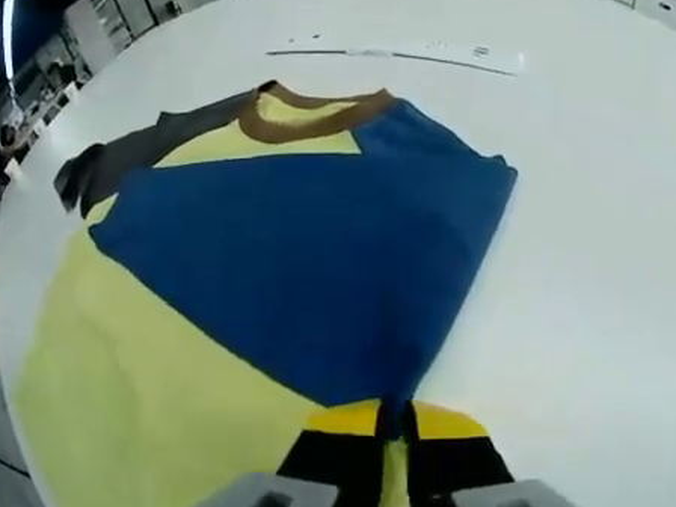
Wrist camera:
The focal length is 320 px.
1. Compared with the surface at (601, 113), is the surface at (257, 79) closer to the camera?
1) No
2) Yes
1
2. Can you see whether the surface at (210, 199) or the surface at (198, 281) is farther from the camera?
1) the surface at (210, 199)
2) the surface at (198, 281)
1
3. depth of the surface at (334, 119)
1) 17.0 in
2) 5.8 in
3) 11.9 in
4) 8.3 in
4
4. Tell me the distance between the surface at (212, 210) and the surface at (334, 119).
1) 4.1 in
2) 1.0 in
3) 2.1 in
1
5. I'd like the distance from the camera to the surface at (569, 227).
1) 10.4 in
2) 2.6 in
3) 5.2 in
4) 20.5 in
3
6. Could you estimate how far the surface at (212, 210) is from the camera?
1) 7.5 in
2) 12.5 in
1
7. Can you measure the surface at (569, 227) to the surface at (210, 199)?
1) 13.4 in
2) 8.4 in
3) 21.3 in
2
